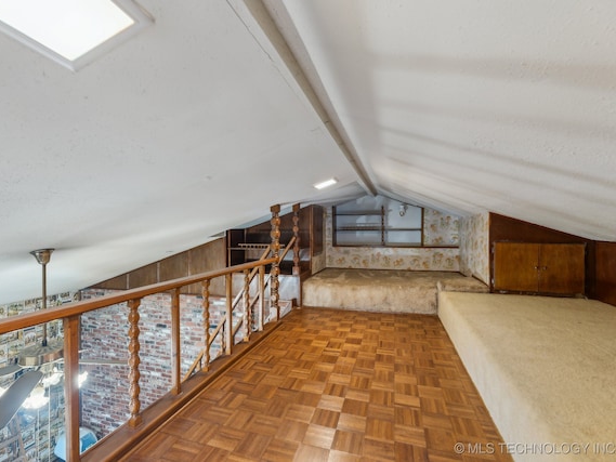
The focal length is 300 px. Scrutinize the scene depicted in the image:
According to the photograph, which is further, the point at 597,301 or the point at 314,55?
the point at 597,301

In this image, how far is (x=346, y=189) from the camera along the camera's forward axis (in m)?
4.35

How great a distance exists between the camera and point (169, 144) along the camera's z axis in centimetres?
147

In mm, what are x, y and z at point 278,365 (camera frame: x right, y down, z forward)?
(-244, 1115, 2486)

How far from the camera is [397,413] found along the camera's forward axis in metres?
1.84

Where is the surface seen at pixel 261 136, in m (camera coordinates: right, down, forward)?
(-0.27, -0.55, 1.75)

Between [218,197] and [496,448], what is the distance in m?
2.55

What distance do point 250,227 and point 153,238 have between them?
8.24 feet

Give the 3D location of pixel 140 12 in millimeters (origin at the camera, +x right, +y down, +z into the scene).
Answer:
(-443, -577, 784)

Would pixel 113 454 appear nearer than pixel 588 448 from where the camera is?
No

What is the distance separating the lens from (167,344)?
16.8ft

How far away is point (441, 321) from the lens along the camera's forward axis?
3.73 m

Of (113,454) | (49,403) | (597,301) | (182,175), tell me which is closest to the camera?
(113,454)

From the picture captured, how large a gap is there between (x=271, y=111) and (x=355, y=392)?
6.20ft

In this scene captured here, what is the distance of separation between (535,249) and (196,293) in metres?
5.05

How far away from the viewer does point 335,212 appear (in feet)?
20.5

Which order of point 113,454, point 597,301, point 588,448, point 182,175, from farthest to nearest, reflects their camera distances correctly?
point 597,301 → point 182,175 → point 113,454 → point 588,448

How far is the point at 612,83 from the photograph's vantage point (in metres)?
0.80

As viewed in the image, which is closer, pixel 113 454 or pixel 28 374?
pixel 113 454

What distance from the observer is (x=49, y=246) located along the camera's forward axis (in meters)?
2.35

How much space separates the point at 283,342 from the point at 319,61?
2.57 metres

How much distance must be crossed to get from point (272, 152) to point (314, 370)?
1723 mm

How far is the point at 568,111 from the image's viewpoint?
98 cm
